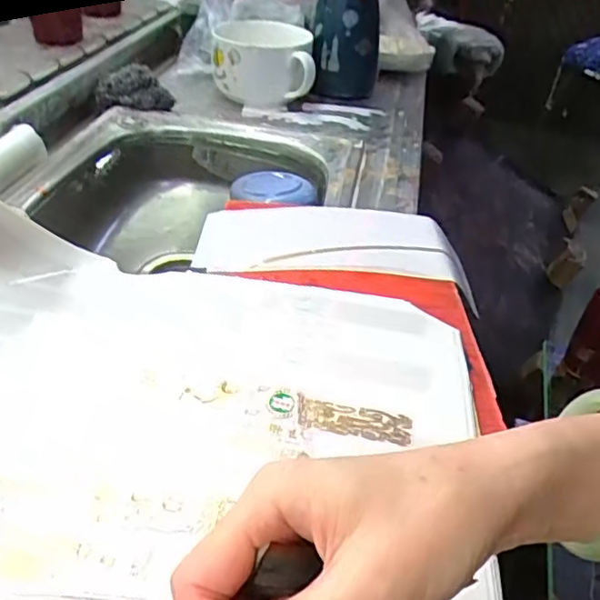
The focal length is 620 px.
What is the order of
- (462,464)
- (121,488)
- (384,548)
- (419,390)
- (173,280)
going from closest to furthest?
1. (384,548)
2. (462,464)
3. (121,488)
4. (419,390)
5. (173,280)

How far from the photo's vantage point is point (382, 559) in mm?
198

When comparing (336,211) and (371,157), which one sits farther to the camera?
(371,157)

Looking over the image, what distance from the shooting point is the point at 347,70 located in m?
0.878

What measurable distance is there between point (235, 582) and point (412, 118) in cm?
81.3

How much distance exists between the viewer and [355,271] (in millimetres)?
554

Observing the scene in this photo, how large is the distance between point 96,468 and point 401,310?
0.258m

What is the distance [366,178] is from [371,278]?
0.219m

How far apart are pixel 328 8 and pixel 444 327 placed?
0.535 m

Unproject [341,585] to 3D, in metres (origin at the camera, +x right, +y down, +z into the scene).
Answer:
(0.013, 0.090, 0.196)

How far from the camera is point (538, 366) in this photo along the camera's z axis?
4.557ft

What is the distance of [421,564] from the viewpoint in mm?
197

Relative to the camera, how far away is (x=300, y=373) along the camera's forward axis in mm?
428

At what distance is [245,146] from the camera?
82.5 cm

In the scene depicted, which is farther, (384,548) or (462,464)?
(462,464)

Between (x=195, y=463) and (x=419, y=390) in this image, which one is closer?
(x=195, y=463)

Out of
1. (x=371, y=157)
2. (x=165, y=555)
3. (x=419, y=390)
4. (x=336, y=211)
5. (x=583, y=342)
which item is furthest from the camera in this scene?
(x=583, y=342)

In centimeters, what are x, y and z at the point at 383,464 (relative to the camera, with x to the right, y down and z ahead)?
(3.0, 6.0, 22.6)

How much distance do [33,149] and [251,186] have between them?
24.3 cm

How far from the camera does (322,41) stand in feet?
2.817

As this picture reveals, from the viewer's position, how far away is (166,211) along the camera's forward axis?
2.496 feet

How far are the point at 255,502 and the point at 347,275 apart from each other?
35.1 centimetres

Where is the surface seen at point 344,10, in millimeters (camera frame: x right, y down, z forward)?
(58, -383, 821)
